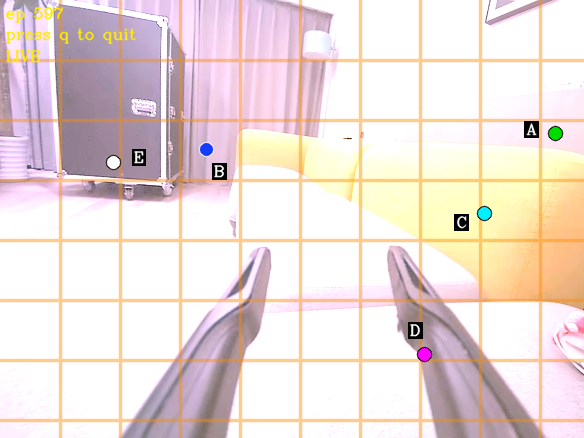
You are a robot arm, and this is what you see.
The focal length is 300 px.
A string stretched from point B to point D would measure 355.2 cm.
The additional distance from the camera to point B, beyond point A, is 254.3 cm.
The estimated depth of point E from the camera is 229.0 cm.
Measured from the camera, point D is 7.7 cm away.
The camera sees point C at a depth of 75.3 cm.
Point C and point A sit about 43.0 cm from each other.
